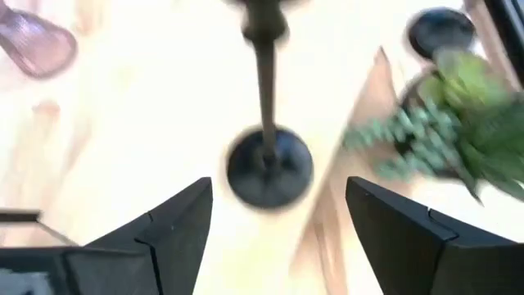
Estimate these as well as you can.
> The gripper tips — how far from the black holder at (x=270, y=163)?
approx. 86 mm
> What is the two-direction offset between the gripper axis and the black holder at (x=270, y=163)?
left 3 mm and down 24 mm
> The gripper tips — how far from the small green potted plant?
approx. 156 mm
